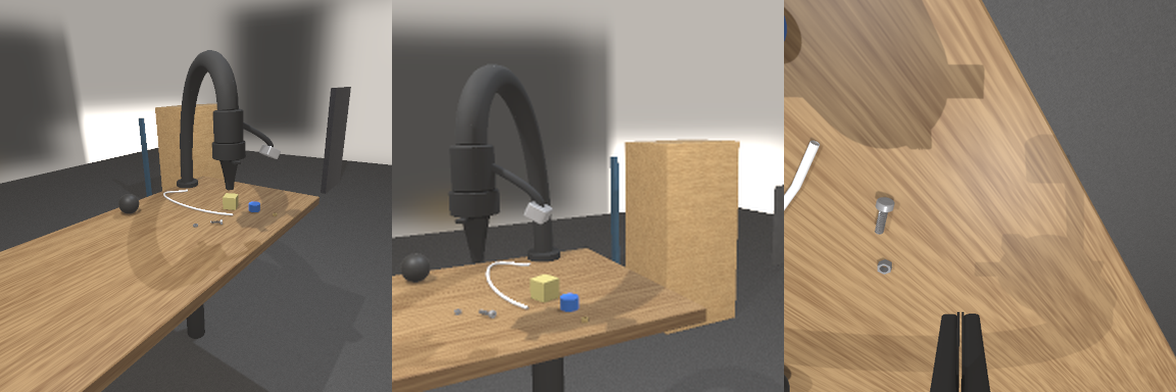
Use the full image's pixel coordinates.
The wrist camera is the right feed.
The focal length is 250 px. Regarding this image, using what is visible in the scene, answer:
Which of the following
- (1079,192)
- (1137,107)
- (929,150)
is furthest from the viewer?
(1137,107)

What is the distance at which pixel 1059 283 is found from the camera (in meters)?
0.289

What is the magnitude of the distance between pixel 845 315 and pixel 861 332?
0.033 meters

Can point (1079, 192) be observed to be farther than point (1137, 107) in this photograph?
No

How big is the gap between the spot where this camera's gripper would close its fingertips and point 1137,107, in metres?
1.155

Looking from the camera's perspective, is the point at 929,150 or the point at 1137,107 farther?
the point at 1137,107

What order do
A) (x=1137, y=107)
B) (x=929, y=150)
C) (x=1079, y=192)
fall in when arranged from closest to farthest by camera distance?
(x=929, y=150)
(x=1079, y=192)
(x=1137, y=107)

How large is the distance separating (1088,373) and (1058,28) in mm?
960

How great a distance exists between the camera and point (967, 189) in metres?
0.225

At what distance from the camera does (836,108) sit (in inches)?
7.28

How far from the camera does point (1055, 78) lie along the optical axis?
3.035 ft

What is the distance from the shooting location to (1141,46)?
90.3 centimetres

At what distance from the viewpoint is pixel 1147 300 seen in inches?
60.29

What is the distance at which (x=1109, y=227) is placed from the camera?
1259 mm

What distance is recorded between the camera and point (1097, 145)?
1.059 meters

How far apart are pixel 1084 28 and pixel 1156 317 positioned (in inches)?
66.54

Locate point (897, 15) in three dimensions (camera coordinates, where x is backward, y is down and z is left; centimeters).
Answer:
(-16.3, -11.9, 5.5)

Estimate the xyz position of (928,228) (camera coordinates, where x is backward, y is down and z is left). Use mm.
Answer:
(-241, 31, 50)

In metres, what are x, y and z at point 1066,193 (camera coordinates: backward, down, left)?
(-0.236, -0.002, -0.080)

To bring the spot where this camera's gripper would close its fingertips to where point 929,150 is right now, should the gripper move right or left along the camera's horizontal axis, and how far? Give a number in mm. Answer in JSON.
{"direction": "left", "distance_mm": 33}

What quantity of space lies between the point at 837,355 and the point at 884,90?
0.334 metres

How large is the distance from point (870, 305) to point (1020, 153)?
23.7 cm

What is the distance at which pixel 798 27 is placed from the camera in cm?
16.1

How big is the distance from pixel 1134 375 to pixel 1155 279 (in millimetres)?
1315

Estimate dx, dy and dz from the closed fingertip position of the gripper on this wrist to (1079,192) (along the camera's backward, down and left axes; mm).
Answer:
(-123, -61, -100)
